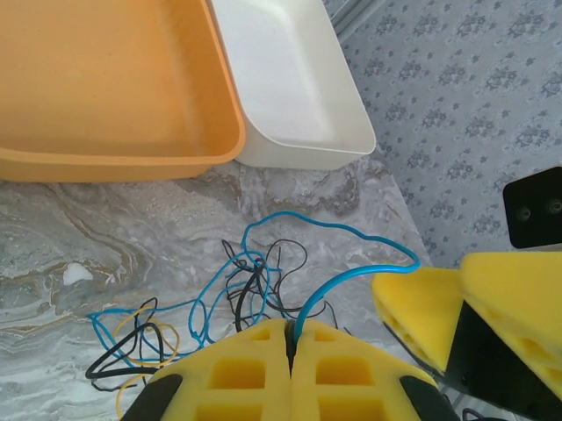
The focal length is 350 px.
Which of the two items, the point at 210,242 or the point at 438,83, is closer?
the point at 210,242

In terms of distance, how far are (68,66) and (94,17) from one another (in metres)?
0.083

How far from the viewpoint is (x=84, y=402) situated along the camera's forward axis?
25.9 cm

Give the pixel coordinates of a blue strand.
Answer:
(303, 312)

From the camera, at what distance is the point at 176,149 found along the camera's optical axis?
0.388 m

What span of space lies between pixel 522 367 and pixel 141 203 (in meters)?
0.326

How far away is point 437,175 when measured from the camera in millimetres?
704

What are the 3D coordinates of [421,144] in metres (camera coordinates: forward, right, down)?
(0.717, 0.285, -0.140)

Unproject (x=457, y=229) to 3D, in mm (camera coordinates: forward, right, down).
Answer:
(690, 347, 37)

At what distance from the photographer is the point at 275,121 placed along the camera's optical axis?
520mm

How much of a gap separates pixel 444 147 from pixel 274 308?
501mm

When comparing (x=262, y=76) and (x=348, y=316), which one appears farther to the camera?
(x=262, y=76)

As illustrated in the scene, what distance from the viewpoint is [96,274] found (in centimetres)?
29.6

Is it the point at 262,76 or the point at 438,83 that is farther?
the point at 438,83

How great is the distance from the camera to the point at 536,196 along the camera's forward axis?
0.629 feet

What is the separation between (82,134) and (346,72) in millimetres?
414

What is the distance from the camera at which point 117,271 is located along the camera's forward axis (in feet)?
1.008

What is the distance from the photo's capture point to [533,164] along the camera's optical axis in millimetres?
587
